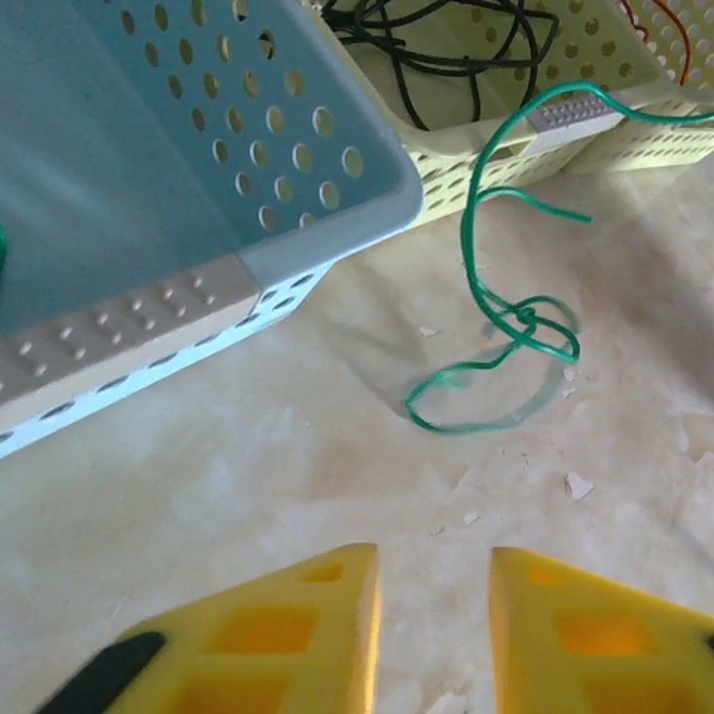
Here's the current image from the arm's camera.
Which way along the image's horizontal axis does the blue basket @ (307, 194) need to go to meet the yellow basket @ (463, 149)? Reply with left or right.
right
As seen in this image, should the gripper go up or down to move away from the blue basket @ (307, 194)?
down
